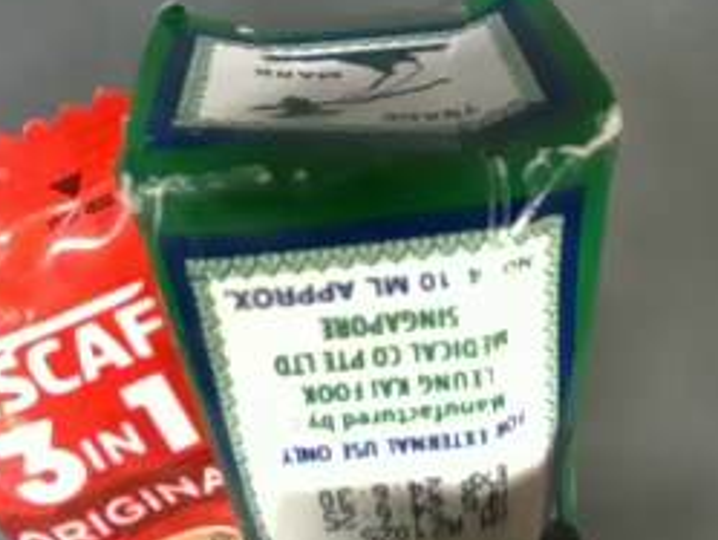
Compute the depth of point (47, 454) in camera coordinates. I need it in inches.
3.3

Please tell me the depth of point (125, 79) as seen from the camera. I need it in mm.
81

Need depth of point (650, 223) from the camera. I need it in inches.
3.5

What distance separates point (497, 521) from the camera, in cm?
6.1

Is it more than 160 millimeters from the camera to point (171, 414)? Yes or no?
No.

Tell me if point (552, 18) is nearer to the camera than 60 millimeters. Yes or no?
No.

